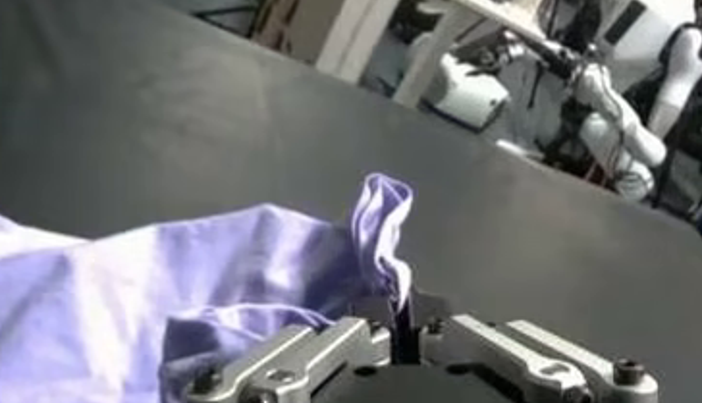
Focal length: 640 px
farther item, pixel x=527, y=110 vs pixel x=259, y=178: pixel x=527, y=110
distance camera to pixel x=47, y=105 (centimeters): 41
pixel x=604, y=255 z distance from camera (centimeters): 66
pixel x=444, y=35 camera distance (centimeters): 161
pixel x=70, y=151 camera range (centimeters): 38
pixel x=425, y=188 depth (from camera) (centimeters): 57
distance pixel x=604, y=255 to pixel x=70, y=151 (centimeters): 52
